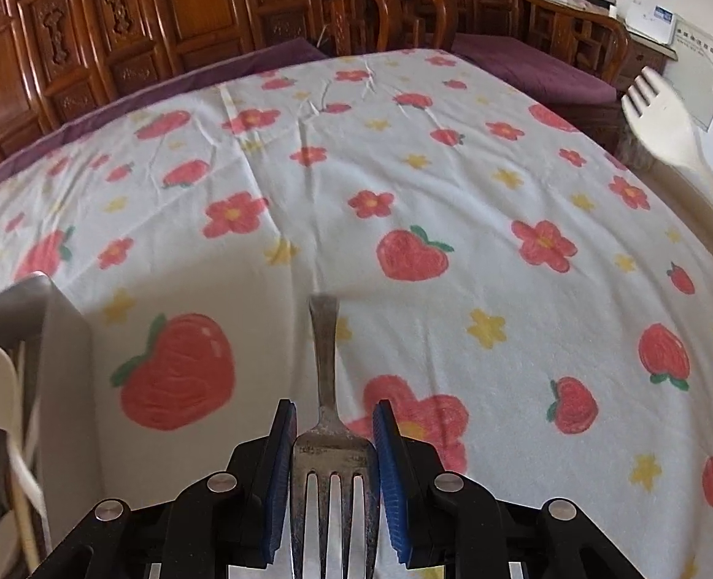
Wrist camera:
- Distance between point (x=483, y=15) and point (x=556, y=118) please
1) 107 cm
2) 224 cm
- 1
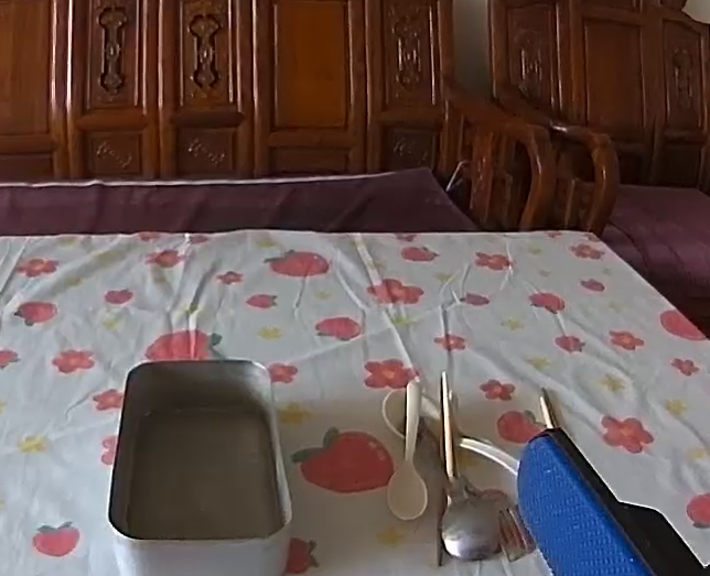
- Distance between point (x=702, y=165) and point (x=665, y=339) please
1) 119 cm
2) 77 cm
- 1
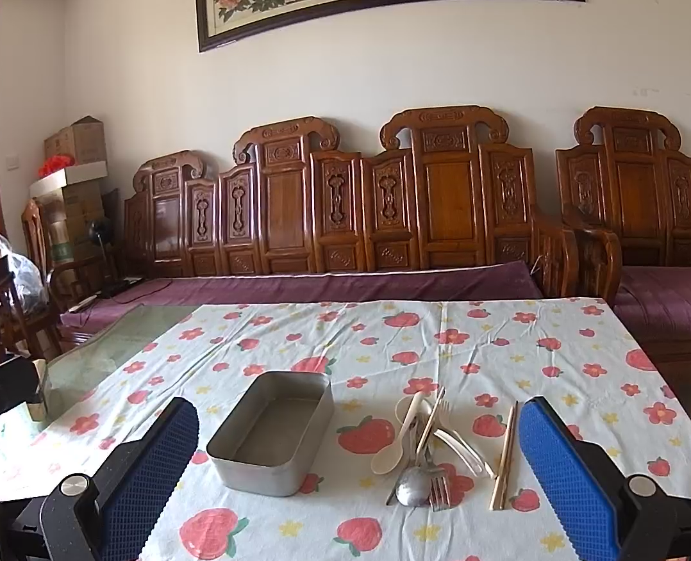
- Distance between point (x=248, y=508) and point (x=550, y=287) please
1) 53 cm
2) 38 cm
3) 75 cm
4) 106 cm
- 4
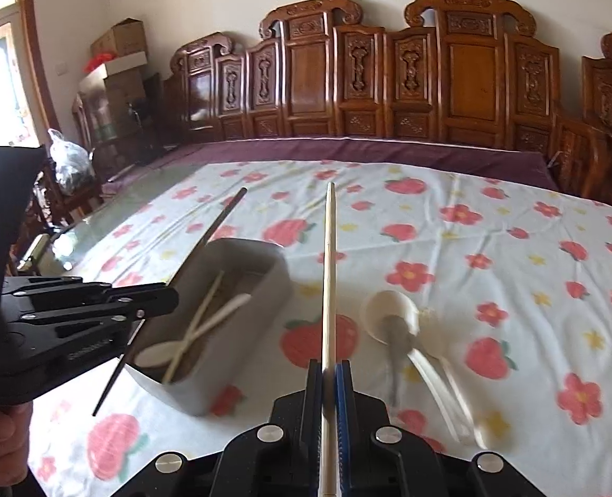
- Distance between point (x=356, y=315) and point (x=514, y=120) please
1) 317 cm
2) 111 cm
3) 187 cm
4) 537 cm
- 2
